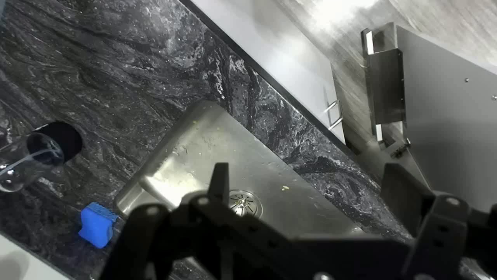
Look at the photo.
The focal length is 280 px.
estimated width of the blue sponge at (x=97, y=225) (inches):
3.4
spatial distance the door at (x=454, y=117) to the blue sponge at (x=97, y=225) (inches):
33.7
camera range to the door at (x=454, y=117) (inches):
25.7
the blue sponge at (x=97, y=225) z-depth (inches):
25.8
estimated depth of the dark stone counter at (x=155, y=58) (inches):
18.3
